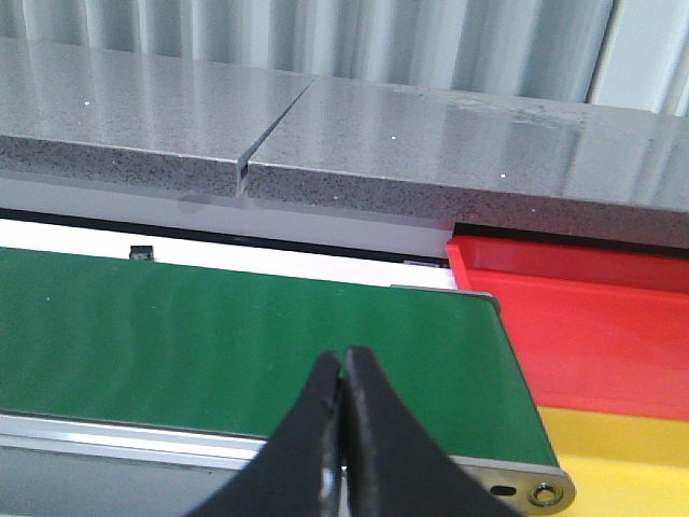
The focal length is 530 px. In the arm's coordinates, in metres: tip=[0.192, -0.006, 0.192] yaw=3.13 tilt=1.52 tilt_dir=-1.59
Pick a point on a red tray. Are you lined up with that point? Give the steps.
Red tray: pixel (596, 318)
Spot straight below the gripper: below the image
Offset right in the image: about 0.240 m
Offset up in the image: about 0.332 m
Image right, in the arm's axes = (cos(yaw), sin(yaw)) = (cos(3.13), sin(3.13)) = (-1.000, 0.012)
Image up, in the arm's axes = (-sin(yaw), cos(yaw)) = (-0.012, -1.000)
Move = offset right * image right + offset up * image up = 0.240 * (-1.000, 0.012) + 0.332 * (-0.012, -1.000) = (-0.244, -0.329) m
Target = tip + move = (0.192, -0.006) + (-0.244, -0.329) = (-0.052, -0.335) m
Length of the move = sqrt((-0.244)^2 + (-0.329)^2) = 0.410 m
Lined up (within 0.02 m)? 0.410 >= 0.02, so no
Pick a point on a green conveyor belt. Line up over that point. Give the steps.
Green conveyor belt: pixel (113, 339)
Spot straight below the gripper: below the image
Offset right in the image: about -0.127 m
Offset up in the image: about 0.158 m
Image right, in the arm's axes = (cos(yaw), sin(yaw)) = (cos(3.13), sin(3.13)) = (-1.000, 0.012)
Image up, in the arm's axes = (-sin(yaw), cos(yaw)) = (-0.012, -1.000)
Move = offset right * image right + offset up * image up = -0.127 * (-1.000, 0.012) + 0.158 * (-0.012, -1.000) = (0.125, -0.160) m
Target = tip + move = (0.192, -0.006) + (0.125, -0.160) = (0.317, -0.166) m
Length of the move = sqrt(0.125^2 + (-0.160)^2) = 0.203 m
Lined up before moving (within 0.02 m)? 0.203 >= 0.02, so no
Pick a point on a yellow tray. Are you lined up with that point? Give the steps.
Yellow tray: pixel (626, 462)
Spot straight below the gripper: below the image
Offset right in the image: about 0.184 m
Offset up in the image: about 0.161 m
Image right, in the arm's axes = (cos(yaw), sin(yaw)) = (cos(3.13), sin(3.13)) = (-1.000, 0.012)
Image up, in the arm's axes = (-sin(yaw), cos(yaw)) = (-0.012, -1.000)
Move = offset right * image right + offset up * image up = 0.184 * (-1.000, 0.012) + 0.161 * (-0.012, -1.000) = (-0.186, -0.159) m
Target = tip + move = (0.192, -0.006) + (-0.186, -0.159) = (0.006, -0.165) m
Length of the move = sqrt((-0.186)^2 + (-0.159)^2) = 0.245 m
Lined up (within 0.02 m)? 0.245 >= 0.02, so no
